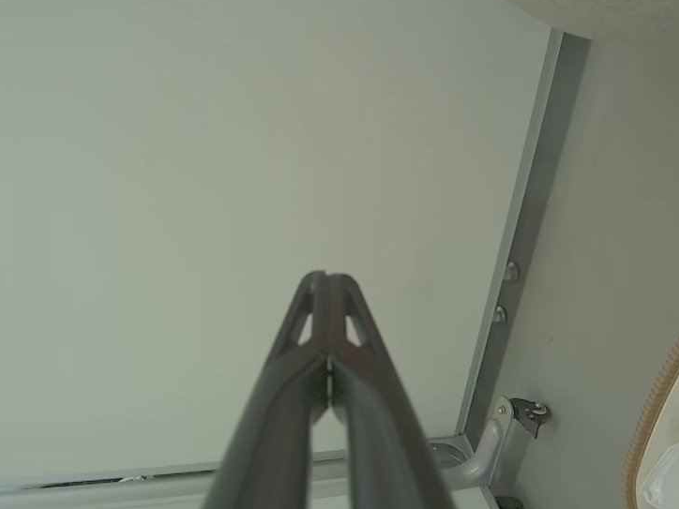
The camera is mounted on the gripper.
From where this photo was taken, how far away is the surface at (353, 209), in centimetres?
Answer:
75.9 centimeters.
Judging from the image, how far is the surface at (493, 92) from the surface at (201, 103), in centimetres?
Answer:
43.1 centimeters.
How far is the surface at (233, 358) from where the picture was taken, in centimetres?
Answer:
83.0 centimeters.
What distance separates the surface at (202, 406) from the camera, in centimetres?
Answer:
85.9 centimeters.
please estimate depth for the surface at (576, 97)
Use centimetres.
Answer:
72.4 centimeters.
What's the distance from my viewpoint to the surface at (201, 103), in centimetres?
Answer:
64.5 centimeters.
